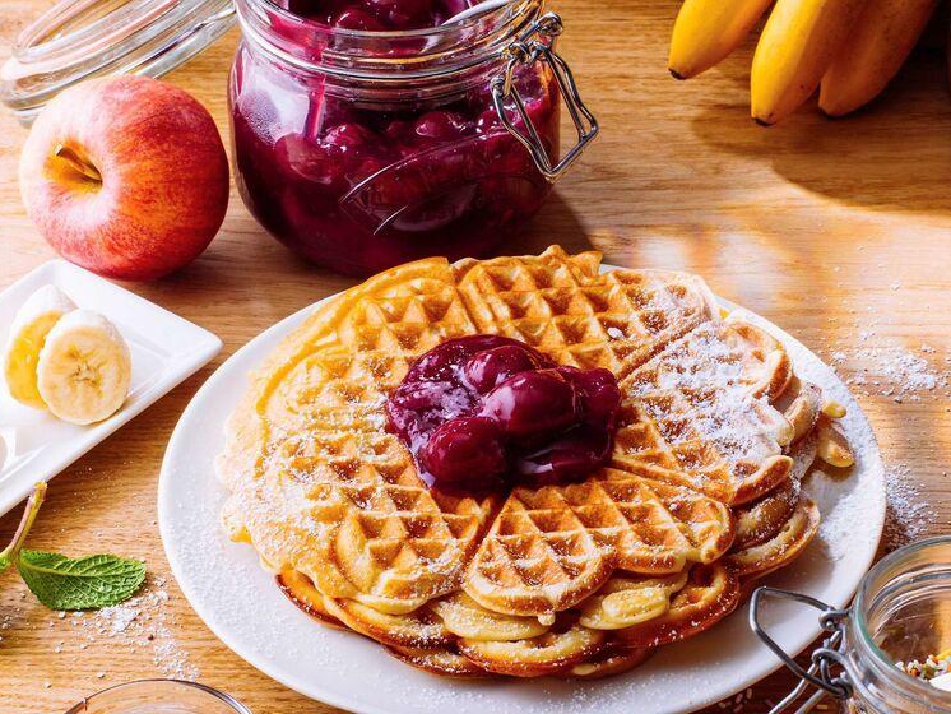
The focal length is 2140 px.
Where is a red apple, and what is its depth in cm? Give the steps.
Location: (125, 177)
Edges: (32, 126), (217, 226)
Apparent span = sqrt((217 - 32)**2 + (226 - 126)**2) = 210 px
Physical span ~ 8.4 cm
Distance from the camera = focal length * physical span / apparent span = 2140 * 8.4 / 210 = 85.6 cm
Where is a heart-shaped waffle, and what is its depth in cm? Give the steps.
Location: (541, 536)
Edges: (223, 480), (806, 464)
Apparent span = sqrt((806 - 223)**2 + (480 - 464)**2) = 583 px
Physical span ~ 20.1 cm
Distance from the camera = focal length * physical span / apparent span = 2140 * 20.1 / 583 = 73.8 cm
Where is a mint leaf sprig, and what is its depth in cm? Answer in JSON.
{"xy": [32, 568], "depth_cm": 74.6}
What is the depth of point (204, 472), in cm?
75.8
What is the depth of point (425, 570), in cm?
70.0
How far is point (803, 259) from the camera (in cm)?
90.8
